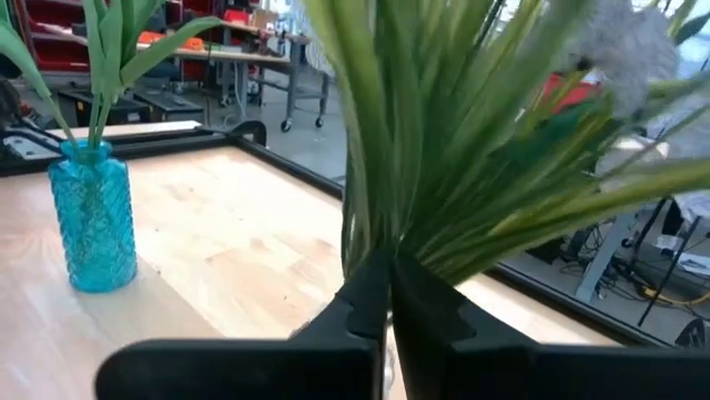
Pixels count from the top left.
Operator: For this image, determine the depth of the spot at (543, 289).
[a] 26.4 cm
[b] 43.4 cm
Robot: b
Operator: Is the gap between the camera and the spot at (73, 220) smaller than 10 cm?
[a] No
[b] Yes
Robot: a
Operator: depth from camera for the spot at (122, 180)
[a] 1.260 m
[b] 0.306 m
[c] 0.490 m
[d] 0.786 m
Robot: b
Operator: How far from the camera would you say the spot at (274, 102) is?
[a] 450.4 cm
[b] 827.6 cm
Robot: a
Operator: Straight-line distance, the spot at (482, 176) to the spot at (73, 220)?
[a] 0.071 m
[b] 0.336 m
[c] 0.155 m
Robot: b
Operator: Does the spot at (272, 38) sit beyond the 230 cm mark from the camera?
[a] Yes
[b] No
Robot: a
